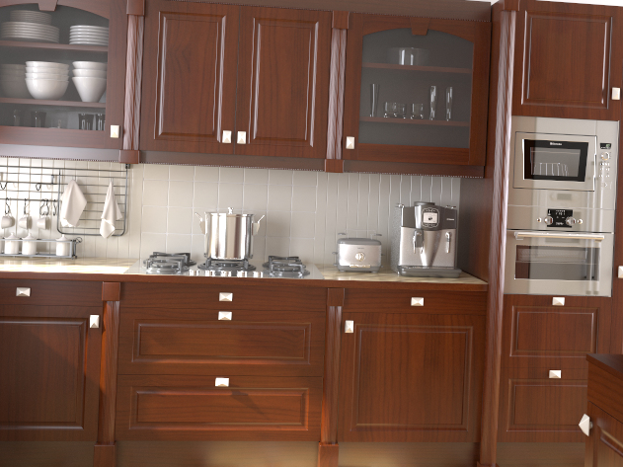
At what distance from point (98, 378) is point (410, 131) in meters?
1.64

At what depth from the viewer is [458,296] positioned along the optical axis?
3.69 metres

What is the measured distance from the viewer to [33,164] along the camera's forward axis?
409cm

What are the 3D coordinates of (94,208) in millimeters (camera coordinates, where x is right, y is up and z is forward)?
(-1007, 118, 4119)

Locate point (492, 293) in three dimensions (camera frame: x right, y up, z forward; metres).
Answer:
(0.76, -0.25, 3.63)

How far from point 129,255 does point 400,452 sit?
1.53m

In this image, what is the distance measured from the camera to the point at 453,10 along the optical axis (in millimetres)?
3734

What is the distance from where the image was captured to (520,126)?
367cm

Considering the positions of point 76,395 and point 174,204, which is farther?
point 174,204

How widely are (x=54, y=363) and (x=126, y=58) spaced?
4.16 feet

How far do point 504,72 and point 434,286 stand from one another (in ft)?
3.08

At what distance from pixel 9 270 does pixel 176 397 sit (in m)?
0.83

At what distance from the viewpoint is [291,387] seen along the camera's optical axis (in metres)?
3.66

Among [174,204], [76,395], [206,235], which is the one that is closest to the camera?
[76,395]

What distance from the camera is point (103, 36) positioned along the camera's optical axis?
362 cm

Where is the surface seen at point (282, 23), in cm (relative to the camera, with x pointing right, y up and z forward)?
(-12, 89, 367)

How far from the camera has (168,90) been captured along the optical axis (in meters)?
3.65

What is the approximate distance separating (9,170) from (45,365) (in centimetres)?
101

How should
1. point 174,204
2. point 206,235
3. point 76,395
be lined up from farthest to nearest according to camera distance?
point 174,204 > point 206,235 > point 76,395

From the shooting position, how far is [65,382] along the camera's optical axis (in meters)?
3.59

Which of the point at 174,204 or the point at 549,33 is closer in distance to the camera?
the point at 549,33

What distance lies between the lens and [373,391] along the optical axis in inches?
145
